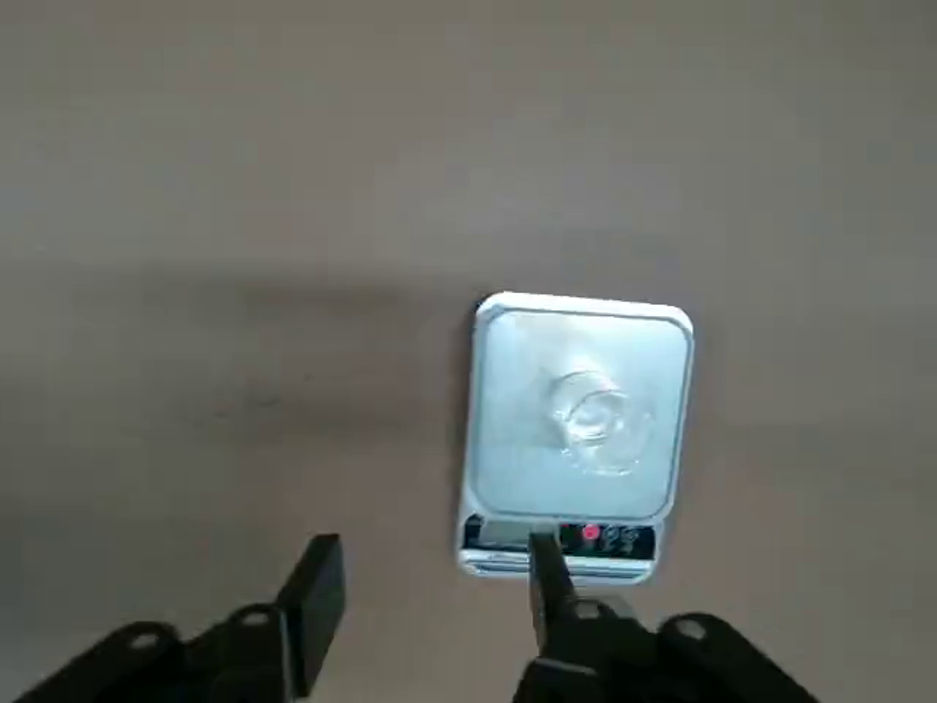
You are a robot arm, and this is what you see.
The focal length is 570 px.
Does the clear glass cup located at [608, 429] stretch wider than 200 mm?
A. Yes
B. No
B.
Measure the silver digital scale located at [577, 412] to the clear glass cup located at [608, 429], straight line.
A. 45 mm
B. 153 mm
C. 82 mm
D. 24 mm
D.
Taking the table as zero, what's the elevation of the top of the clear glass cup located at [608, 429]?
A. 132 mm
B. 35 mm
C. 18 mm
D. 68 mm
B.
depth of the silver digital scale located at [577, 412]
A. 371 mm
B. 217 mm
A.
